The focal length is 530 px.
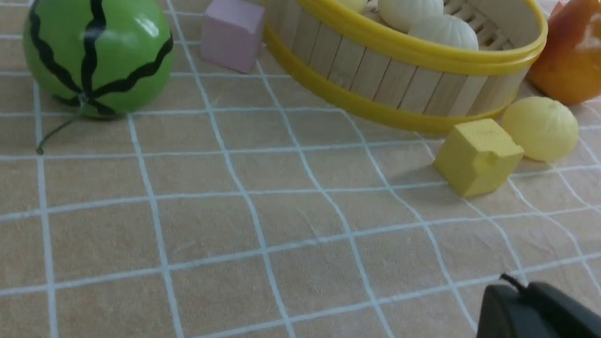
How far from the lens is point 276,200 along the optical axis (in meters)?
0.30

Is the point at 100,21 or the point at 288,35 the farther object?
the point at 288,35

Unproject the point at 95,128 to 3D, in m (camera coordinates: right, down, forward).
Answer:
(-0.114, -0.023, 0.303)

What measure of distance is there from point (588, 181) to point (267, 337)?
28.2 centimetres

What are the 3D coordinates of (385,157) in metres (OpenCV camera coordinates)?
(0.056, -0.008, 0.352)

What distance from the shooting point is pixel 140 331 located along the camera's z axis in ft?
0.74

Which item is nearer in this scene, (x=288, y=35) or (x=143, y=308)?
(x=143, y=308)

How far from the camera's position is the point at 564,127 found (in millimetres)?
374

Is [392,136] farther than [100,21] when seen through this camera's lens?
Yes

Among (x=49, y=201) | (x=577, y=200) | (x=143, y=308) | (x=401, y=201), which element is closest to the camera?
(x=143, y=308)

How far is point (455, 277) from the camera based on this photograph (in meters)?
0.29

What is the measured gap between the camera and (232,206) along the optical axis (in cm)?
28.6

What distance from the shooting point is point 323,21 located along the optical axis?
35.5 centimetres

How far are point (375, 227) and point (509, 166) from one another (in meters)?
0.10

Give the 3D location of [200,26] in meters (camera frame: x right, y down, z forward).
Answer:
(-0.075, -0.107, 0.410)

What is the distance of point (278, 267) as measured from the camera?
0.27 m

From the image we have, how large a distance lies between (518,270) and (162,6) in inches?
12.33

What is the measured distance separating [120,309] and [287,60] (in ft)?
0.74

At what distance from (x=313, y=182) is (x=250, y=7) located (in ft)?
0.46

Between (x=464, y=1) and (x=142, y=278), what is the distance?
15.74 inches

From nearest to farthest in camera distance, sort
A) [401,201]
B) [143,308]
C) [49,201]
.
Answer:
[143,308]
[49,201]
[401,201]

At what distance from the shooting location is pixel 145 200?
0.27 metres

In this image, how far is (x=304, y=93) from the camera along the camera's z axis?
15.04 inches
